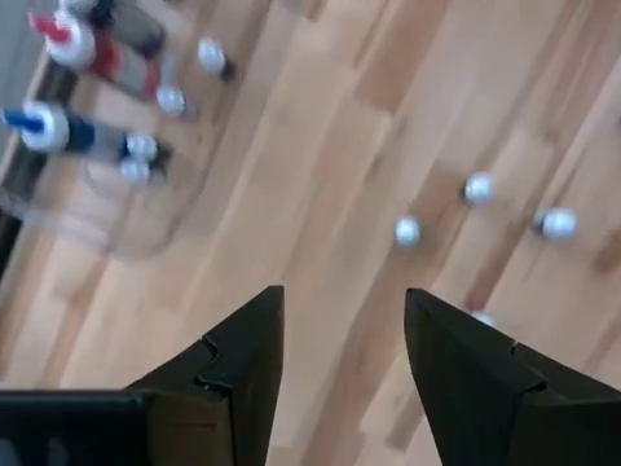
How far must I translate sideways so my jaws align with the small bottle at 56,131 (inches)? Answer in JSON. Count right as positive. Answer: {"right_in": -7.2}
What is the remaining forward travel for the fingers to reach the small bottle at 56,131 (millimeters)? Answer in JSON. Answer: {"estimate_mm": 189}
